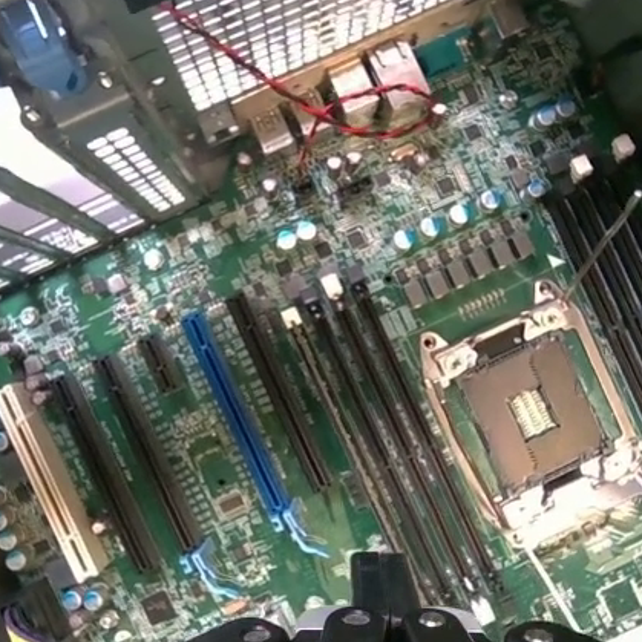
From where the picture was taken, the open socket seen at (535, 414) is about 0.264 m away.
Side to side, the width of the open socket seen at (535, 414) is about 0.077 m.
